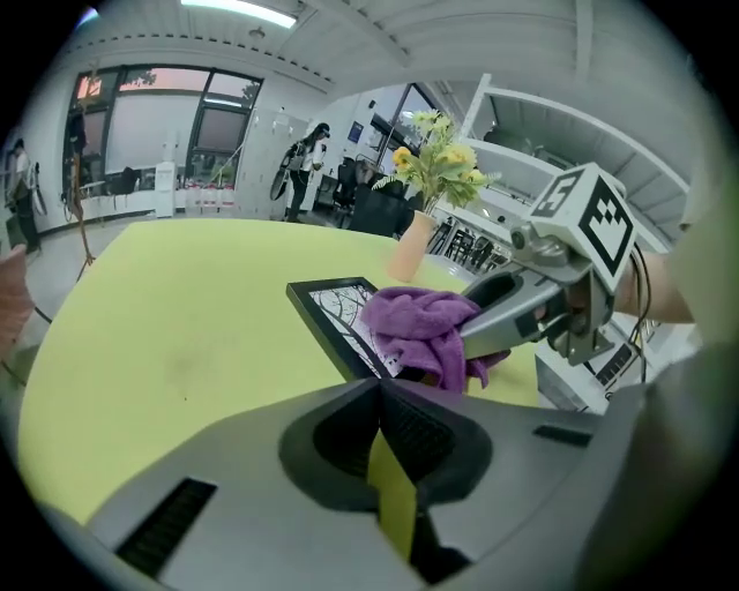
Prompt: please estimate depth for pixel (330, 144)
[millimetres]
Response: 2922 millimetres

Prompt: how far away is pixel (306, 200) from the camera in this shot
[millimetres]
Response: 3015 millimetres

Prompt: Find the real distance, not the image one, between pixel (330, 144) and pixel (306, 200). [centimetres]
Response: 136.6 centimetres

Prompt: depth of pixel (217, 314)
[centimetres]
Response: 13.0 centimetres

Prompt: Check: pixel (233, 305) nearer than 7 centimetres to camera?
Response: no

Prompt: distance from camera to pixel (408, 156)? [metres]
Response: 0.295 metres

